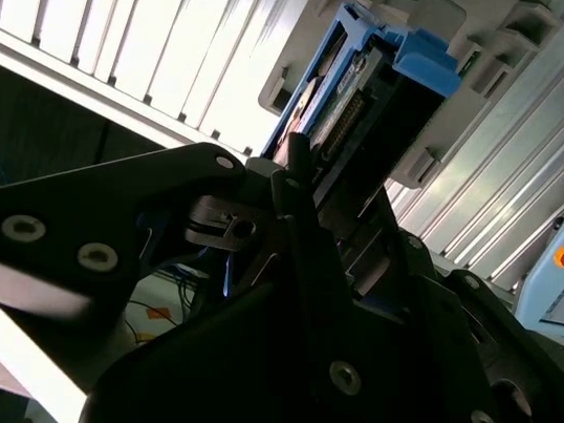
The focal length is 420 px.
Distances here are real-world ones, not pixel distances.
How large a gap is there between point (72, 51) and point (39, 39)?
3.6 cm

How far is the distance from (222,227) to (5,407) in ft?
7.632

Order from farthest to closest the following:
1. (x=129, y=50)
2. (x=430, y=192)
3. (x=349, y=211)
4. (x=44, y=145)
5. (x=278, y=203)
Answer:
(x=44, y=145) > (x=430, y=192) > (x=129, y=50) > (x=349, y=211) > (x=278, y=203)

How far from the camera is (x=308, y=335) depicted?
0.239ft

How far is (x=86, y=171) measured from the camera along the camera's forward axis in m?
0.089

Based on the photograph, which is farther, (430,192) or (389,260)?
(430,192)

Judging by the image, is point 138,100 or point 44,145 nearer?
point 138,100

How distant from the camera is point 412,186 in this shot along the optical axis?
459 millimetres

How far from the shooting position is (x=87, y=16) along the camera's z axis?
409 millimetres

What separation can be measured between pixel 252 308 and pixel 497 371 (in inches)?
2.66

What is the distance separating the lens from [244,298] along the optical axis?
8.3cm

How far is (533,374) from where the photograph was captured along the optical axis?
96 millimetres

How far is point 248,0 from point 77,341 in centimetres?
38.9

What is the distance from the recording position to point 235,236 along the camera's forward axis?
0.113 metres

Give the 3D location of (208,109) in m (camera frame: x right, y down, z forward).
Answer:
(-0.079, -0.109, 0.448)

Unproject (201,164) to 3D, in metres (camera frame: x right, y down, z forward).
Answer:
(-0.021, -0.012, 0.107)

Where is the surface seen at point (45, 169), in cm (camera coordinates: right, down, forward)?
(-80.3, -14.3, 143.0)

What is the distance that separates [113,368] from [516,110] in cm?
47.1

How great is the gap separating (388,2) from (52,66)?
0.343m

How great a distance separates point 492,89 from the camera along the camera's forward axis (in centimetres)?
38.8

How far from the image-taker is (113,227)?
79 mm

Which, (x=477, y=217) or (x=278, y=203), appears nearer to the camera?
(x=278, y=203)

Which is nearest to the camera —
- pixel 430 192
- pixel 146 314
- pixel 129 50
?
pixel 129 50
